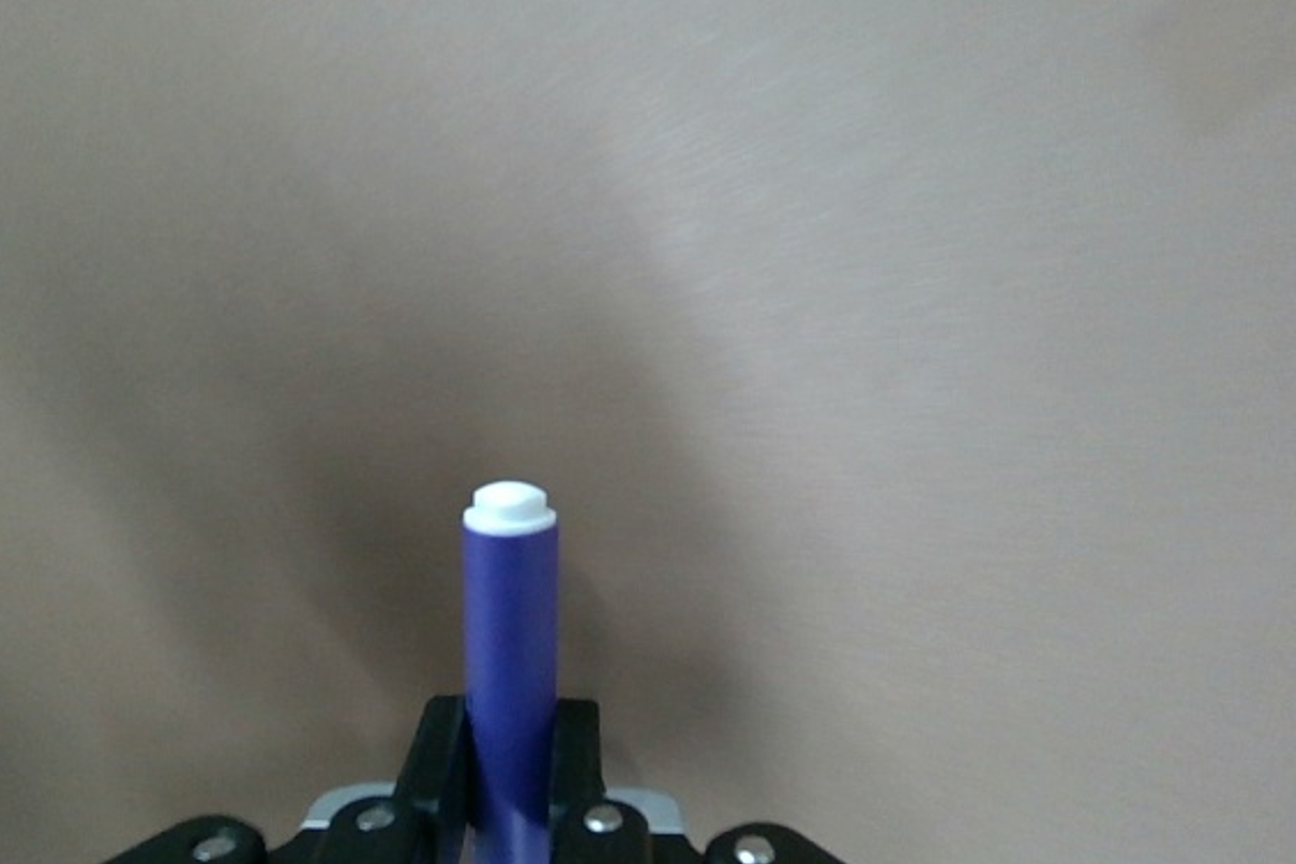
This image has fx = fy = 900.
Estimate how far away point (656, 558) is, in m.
0.165
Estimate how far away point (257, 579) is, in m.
0.170
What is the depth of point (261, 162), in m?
0.159
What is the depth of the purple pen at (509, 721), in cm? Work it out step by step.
Physical size ≈ 1.4 cm
Edges: (469, 721), (554, 721)
Size in pixels = 554 − 469 = 85 px
Distance from the camera = focal length × physical size / size in pixels = 900 × 1.4 / 85 = 14.8 cm
